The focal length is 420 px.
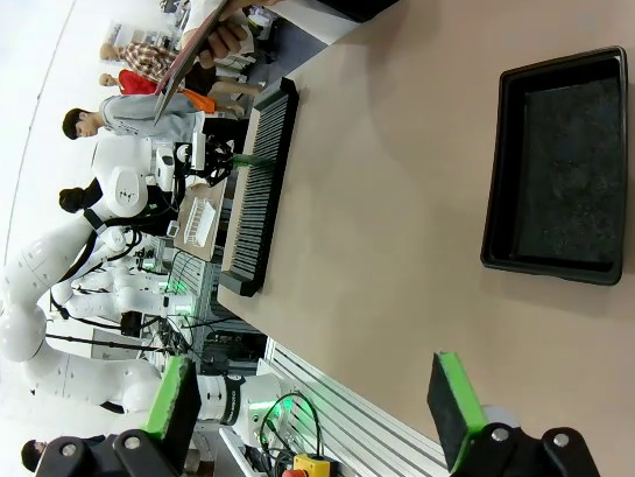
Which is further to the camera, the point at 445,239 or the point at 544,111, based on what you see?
the point at 445,239

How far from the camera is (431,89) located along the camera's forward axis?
500 millimetres

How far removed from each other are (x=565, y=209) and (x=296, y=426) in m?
0.83

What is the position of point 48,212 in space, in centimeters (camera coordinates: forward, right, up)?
(423.0, -317.5, 31.5)

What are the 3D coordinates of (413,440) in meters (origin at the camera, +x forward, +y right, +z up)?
(0.625, 0.161, -0.332)

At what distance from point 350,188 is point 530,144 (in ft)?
1.06

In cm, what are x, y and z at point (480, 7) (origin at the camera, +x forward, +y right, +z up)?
(43.2, 20.2, 28.2)

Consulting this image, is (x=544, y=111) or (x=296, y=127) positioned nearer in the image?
(x=544, y=111)

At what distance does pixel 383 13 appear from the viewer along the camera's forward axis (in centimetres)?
62.5

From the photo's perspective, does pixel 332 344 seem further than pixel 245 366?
No

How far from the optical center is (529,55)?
14.35 inches

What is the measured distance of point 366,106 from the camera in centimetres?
63.3

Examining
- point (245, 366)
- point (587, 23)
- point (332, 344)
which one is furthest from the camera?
point (245, 366)

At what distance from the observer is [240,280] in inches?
34.65

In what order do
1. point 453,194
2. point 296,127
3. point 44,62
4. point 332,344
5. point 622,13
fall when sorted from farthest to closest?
point 44,62, point 296,127, point 332,344, point 453,194, point 622,13

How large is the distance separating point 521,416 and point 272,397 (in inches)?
30.38

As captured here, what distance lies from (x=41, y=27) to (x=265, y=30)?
2748 millimetres

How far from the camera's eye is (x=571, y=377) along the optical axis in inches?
11.01

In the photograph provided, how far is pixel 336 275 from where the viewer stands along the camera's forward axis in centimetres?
62.6

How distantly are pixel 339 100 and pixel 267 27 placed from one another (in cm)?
379.2

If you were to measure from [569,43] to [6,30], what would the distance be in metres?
5.51

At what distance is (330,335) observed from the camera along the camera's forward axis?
609 millimetres

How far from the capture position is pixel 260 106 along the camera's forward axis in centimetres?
99.8
